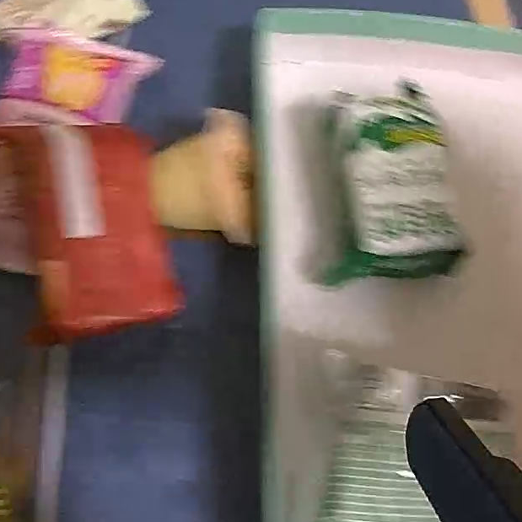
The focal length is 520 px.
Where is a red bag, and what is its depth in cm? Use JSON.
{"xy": [100, 250], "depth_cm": 15.9}
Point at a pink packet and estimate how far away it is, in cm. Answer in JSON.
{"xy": [62, 76], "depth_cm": 18.8}
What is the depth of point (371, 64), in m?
0.217
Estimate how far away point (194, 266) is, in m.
0.190
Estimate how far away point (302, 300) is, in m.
0.179
